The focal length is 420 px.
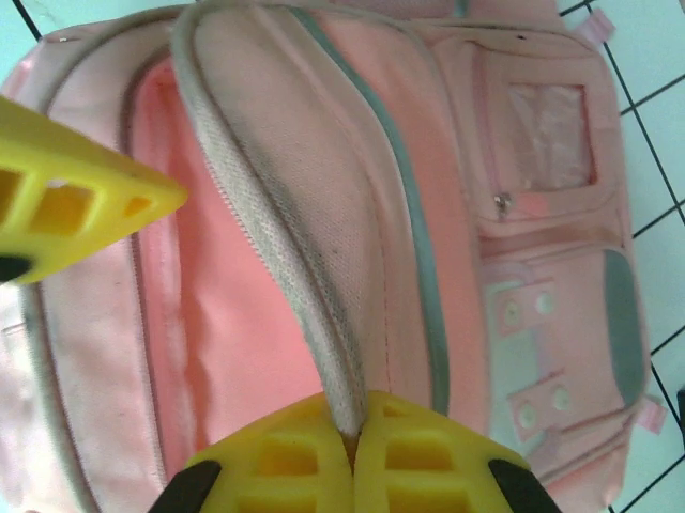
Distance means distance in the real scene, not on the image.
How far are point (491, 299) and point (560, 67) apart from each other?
0.554ft

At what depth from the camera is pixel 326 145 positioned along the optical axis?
0.101 metres

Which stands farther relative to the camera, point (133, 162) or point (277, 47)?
point (277, 47)

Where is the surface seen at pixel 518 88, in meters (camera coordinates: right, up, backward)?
(0.110, 0.108, -0.263)

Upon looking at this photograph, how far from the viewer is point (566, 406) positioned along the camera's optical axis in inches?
10.29

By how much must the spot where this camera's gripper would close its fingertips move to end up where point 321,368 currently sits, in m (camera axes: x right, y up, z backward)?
(-0.006, 0.015, 0.018)

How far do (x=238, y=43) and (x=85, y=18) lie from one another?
9.14 inches

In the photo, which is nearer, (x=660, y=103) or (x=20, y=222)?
(x=20, y=222)

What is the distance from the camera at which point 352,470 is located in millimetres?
61

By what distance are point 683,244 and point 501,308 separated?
26.6 cm

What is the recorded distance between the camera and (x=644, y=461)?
36.9 cm

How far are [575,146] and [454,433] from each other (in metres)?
0.278

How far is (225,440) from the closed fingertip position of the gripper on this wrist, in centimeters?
3.2

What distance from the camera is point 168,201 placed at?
0.097 metres

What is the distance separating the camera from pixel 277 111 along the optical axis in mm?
97

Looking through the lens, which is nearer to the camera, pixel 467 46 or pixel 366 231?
pixel 366 231

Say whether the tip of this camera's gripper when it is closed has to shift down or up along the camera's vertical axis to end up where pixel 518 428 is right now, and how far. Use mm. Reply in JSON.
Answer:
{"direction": "down", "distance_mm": 63}

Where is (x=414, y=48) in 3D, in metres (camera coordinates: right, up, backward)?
(0.033, 0.096, -0.190)

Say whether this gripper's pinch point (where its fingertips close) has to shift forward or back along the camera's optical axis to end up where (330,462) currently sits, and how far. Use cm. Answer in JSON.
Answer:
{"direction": "back", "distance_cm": 3.0}

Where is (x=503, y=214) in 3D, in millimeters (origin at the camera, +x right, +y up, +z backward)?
(94, 27, -247)

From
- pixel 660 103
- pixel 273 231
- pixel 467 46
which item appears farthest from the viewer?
pixel 660 103

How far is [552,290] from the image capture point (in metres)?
0.262

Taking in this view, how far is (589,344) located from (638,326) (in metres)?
0.056

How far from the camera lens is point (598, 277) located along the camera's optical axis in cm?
28.2

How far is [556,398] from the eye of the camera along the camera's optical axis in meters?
0.258

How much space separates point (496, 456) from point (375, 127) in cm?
9.1

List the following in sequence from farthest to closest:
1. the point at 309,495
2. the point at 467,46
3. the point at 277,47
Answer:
the point at 467,46
the point at 277,47
the point at 309,495
